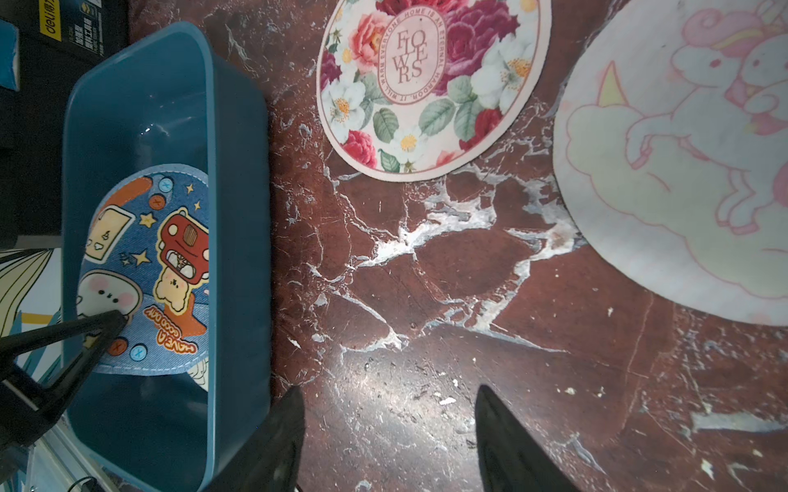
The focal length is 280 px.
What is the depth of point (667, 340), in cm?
15.0
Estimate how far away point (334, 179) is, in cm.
24.0
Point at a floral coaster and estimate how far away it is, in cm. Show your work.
Pixel: (431, 69)
Edges: (317, 90), (531, 90)
Size in the image = 531 - 317 = 214 px
Real size ≈ 17.1 cm
Depth = focal length · real size / size in the image = 280 · 17.1 / 214 = 22.4 cm
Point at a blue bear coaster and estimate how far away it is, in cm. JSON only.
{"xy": [143, 274], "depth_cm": 25.1}
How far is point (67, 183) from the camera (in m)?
0.295
